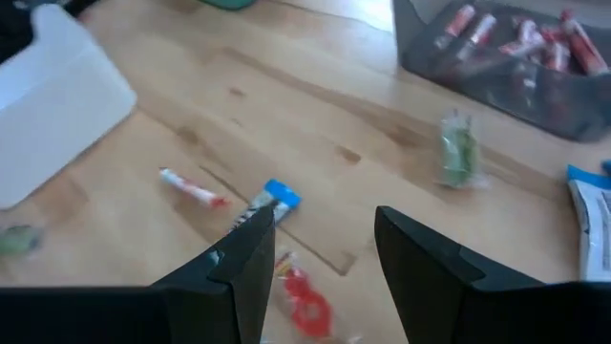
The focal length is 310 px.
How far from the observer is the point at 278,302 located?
0.703ft

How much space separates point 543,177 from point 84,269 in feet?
1.200

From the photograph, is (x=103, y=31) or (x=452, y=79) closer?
(x=452, y=79)

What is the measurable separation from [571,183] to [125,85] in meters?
0.401

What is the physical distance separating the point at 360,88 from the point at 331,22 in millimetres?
109

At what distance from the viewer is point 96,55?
11.26 inches

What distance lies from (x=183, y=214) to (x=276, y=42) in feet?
0.704

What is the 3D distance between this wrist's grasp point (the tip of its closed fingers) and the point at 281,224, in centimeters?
13.9

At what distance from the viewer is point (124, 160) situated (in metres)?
0.312

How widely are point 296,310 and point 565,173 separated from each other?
0.692 feet

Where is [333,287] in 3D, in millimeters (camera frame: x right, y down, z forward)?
(20, 81, 212)

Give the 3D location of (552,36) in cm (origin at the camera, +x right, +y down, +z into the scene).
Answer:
(20.7, -11.0, 25.6)

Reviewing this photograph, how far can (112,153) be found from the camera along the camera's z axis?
320mm

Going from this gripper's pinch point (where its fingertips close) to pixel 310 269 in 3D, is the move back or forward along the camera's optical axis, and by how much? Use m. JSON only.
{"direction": "forward", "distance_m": 0.112}

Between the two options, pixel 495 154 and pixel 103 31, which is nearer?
pixel 495 154

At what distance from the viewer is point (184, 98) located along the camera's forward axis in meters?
0.338

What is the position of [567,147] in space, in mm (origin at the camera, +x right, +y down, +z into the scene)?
(193, -16, 225)

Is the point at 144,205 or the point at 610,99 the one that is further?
the point at 144,205

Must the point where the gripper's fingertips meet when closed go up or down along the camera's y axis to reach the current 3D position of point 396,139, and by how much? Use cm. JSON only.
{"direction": "up", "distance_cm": 4.3}

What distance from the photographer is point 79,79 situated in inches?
11.15

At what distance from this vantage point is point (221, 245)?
2.94 inches

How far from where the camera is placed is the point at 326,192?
0.815 feet

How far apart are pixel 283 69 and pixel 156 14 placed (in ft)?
0.808

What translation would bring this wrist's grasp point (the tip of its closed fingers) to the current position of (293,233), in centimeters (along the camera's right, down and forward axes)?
(-1.8, 3.0, 12.8)

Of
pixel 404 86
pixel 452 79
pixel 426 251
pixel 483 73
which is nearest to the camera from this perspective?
pixel 426 251

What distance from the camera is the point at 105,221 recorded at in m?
0.279

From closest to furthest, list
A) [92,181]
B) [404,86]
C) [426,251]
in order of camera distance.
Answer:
1. [426,251]
2. [404,86]
3. [92,181]
